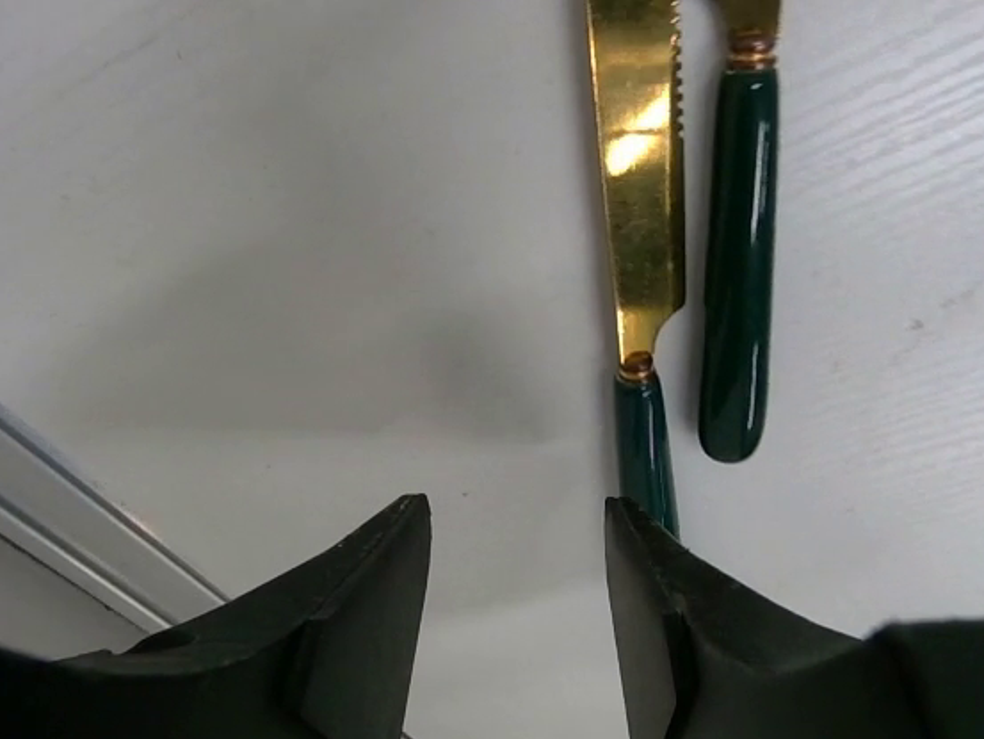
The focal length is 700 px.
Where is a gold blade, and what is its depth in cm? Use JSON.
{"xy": [634, 32], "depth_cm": 10.8}
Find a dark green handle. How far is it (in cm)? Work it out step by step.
Position in the image: (741, 237)
Opposite edges: (708, 264), (772, 267)
Span in the image = √((772 - 708)² + (267 - 264)²) = 64 px
Physical span ≈ 1.2 cm
Distance = focal length × physical span / span in the image = 700 × 1.2 / 64 = 13.1 cm
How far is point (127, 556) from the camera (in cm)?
22.2
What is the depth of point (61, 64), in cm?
11.6
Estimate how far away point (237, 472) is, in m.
0.177
